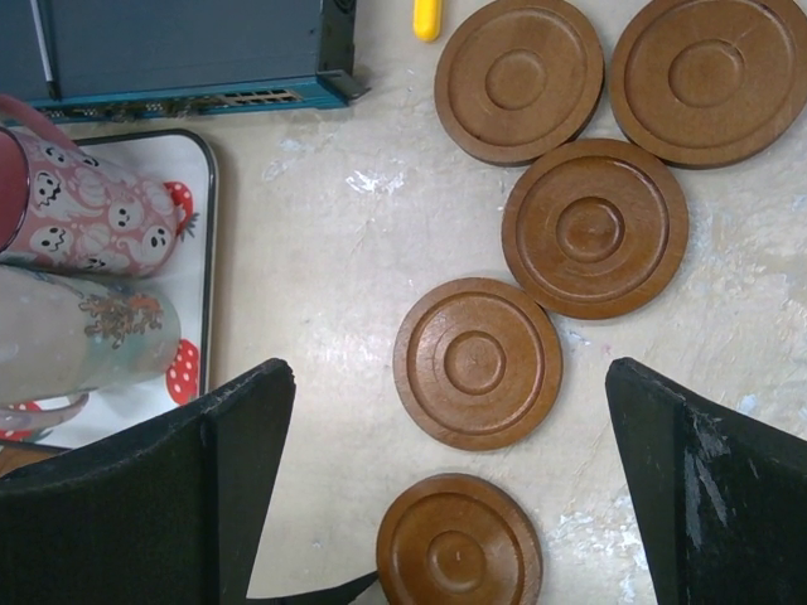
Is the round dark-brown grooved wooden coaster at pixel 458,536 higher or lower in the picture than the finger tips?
Lower.
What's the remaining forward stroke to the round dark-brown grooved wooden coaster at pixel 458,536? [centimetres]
2.4 centimetres.
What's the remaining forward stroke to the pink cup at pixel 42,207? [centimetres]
17.5 centimetres.
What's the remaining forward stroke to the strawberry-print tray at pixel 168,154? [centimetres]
29.0 centimetres.
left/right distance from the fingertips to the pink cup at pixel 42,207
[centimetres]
25.1 centimetres to the left.
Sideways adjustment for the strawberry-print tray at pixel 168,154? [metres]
0.229 metres to the left.
